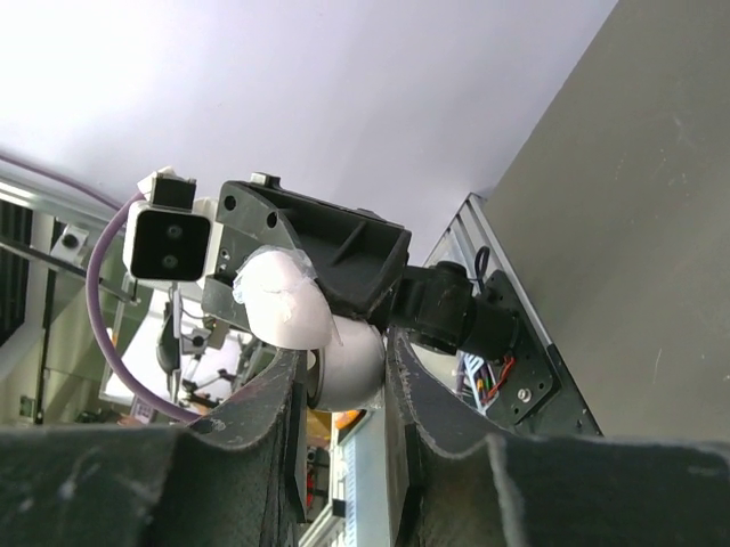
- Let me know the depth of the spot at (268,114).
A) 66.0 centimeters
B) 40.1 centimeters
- A)
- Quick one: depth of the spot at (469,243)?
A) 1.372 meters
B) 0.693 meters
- B)
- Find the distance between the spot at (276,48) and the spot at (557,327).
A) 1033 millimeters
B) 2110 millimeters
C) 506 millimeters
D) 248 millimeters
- C)
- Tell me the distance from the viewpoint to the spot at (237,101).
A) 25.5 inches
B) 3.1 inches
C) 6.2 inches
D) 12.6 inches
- A)
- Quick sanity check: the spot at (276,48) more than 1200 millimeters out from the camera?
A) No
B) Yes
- A)
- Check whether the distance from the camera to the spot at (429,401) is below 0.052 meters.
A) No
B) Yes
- A)
